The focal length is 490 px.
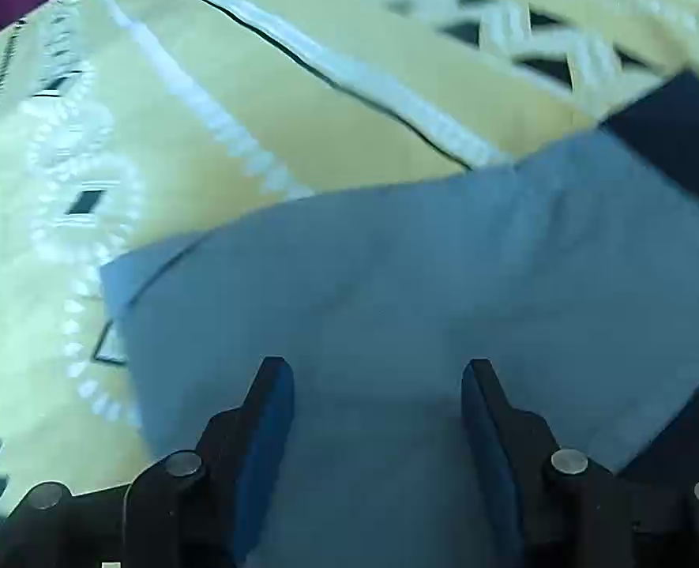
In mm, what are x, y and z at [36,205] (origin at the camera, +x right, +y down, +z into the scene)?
(-197, -45, 256)

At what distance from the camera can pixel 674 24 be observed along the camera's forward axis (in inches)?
11.33

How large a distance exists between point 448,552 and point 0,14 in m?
1.36

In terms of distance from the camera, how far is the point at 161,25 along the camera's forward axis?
0.40 meters

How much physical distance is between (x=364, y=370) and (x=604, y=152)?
0.13 m

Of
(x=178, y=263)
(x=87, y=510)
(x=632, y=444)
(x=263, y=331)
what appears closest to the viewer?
(x=87, y=510)

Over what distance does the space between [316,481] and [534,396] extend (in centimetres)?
6.3

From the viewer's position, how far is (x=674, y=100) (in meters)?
0.18

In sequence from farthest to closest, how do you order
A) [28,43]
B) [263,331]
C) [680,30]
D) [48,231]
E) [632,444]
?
[28,43] → [680,30] → [48,231] → [263,331] → [632,444]

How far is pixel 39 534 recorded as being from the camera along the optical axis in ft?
0.20

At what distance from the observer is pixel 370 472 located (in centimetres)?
11.9

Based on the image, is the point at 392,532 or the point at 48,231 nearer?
the point at 392,532

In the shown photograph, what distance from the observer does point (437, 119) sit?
0.25 meters

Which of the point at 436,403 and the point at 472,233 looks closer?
the point at 436,403

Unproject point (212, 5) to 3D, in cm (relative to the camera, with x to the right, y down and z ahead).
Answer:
(-14.1, -27.3, 41.1)

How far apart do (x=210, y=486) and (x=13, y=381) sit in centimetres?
16.4

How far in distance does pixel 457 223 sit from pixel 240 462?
113mm

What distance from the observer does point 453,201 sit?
0.17 m

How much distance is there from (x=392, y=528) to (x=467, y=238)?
3.73 inches

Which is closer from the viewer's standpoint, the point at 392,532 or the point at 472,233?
the point at 392,532

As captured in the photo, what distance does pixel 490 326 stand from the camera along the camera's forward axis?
13.9cm

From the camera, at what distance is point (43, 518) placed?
2.49 inches

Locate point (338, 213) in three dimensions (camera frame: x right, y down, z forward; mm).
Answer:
(-4, -25, 170)
